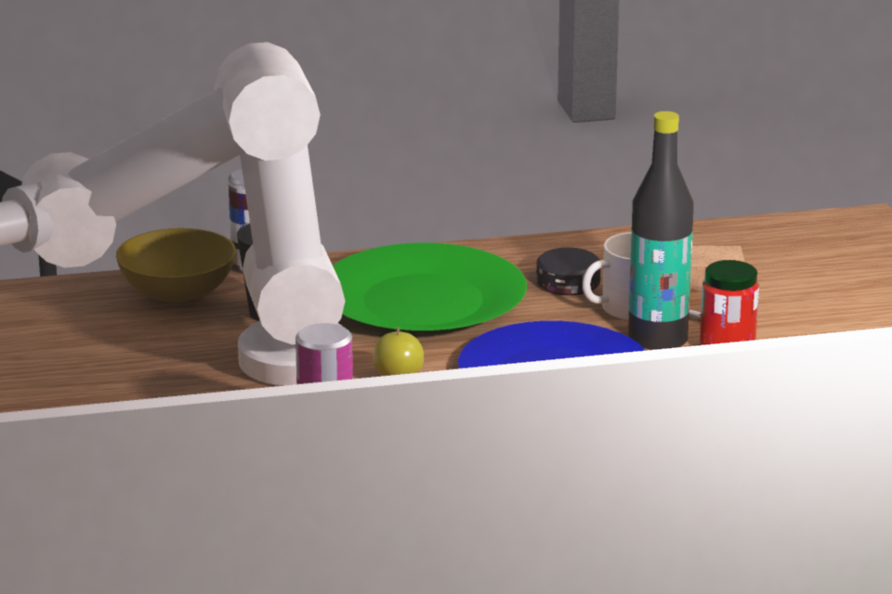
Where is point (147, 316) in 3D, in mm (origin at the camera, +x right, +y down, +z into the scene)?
(-385, 26, 3364)

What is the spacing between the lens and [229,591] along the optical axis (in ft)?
8.922

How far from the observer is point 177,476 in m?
2.649

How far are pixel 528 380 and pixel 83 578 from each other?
19.68 inches

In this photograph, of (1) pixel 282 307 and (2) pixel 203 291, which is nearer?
(1) pixel 282 307

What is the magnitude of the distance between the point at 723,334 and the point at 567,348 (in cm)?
19.8

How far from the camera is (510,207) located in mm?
5413

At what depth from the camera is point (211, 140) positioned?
3.086 meters

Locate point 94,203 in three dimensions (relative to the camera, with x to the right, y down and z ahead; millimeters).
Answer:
(-426, -113, 3163)

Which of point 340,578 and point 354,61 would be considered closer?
point 340,578

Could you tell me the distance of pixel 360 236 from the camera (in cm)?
528.0

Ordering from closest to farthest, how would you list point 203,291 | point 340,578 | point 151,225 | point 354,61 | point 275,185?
point 340,578
point 275,185
point 203,291
point 151,225
point 354,61

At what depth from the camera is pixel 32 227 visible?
10.365 feet

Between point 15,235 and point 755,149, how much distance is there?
2.825m

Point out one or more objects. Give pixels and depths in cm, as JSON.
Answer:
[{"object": "bowl", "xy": [176, 263], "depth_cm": 347.6}, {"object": "can", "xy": [566, 270], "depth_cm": 341.0}]

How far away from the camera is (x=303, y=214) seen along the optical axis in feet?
10.253

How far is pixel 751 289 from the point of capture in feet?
10.533

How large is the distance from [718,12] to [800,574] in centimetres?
381.0
